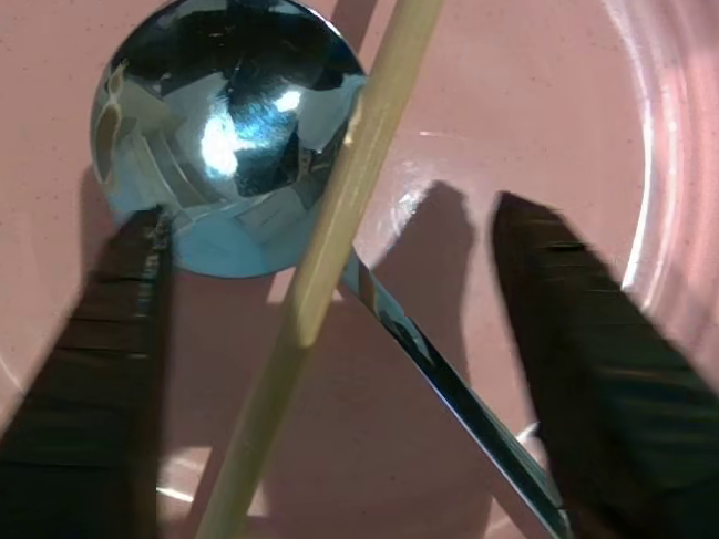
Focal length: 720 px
If I'm looking through this camera, how far away is the point at (143,165)? I need it in mm. Return JSON. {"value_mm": 121}
Tell which is farther away: the point at (645,33) or the shiny spoon @ (224,123). Return JSON. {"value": "point at (645,33)"}
distance from camera to the point at (392,371)? I need it in mm. Return JSON. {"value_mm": 147}
Quick one: the point at (133,159) or the point at (394,514), which is farther out from the camera? Return JSON. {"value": "point at (394,514)"}
Find the distance between the point at (75,167) and the camera. I need it in mm. Return JSON. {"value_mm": 135}
